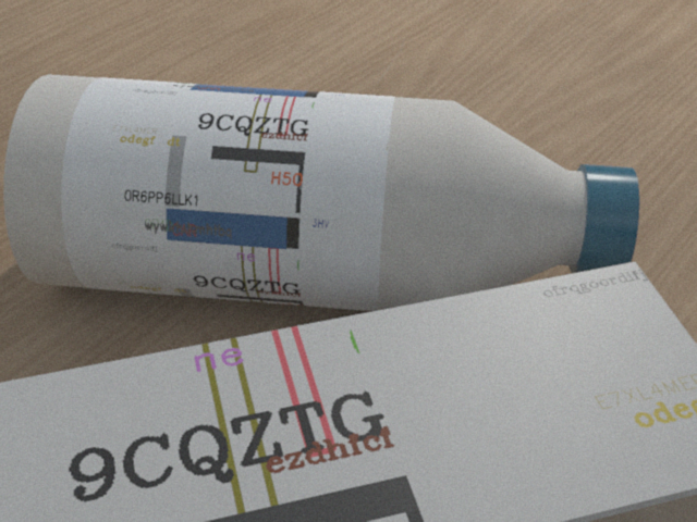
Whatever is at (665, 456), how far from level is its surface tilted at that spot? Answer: Around 0°
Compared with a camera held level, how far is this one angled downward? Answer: Around 43°
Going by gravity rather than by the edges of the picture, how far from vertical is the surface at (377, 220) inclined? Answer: Around 33°
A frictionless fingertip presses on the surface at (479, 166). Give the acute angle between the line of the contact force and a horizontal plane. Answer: Around 54°
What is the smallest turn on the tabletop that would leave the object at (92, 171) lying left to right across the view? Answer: Around 6°
